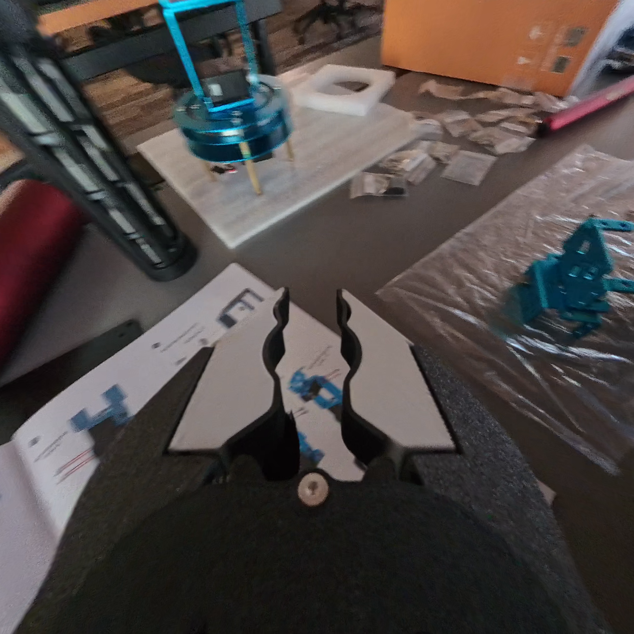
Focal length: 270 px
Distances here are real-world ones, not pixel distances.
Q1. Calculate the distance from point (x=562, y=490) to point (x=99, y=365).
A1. It comes to 32.5 cm.

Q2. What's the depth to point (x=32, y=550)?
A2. About 15.3 cm from the camera.

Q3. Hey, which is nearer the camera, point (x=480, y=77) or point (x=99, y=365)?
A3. Point (x=99, y=365).

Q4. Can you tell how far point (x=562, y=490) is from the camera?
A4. Around 15.1 cm.

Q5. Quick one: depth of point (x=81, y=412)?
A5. Around 19.2 cm.

